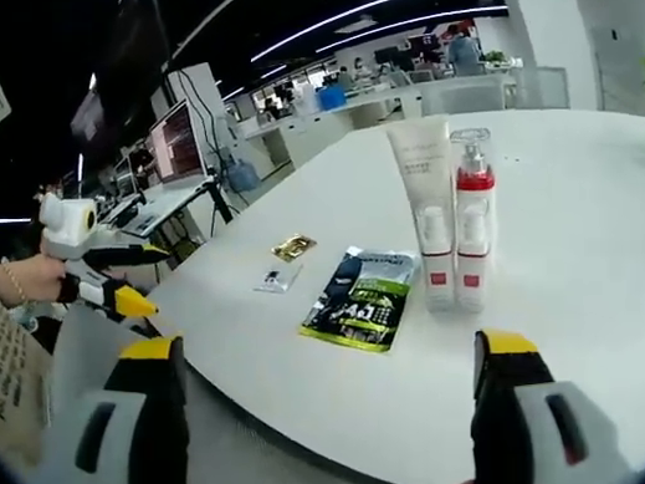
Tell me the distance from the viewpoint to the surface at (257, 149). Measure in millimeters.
Approximately 3612 mm.
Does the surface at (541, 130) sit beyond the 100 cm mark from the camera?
Nope.
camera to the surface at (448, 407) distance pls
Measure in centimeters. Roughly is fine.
17 cm from the camera.
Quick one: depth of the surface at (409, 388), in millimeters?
The surface at (409, 388) sits about 199 mm away.
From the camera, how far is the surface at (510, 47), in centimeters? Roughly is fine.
That's 285 cm.
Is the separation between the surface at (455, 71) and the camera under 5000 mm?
Yep.
